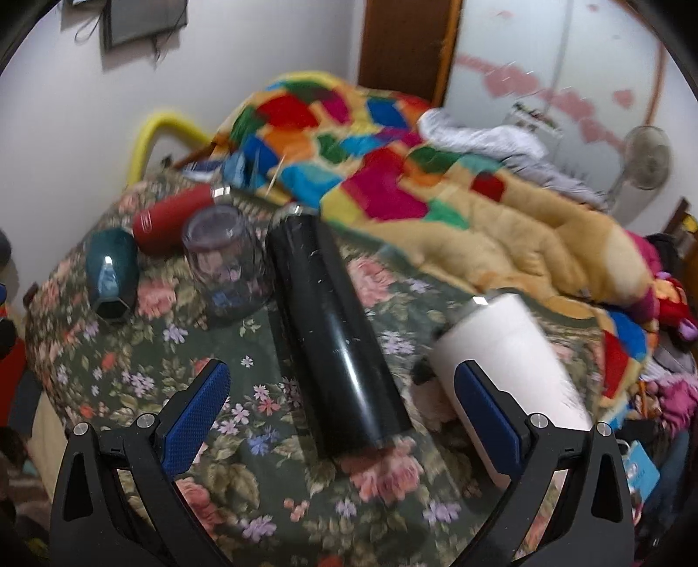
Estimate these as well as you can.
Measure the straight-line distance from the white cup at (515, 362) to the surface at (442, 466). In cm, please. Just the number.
10.0
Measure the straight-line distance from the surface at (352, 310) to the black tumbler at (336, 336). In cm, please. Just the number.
2.3
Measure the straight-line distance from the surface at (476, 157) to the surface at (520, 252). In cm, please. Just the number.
30.5
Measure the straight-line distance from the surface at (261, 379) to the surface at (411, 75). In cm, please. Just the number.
271.2
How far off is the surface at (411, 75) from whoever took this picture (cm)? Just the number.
184.5
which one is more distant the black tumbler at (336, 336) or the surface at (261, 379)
surface at (261, 379)
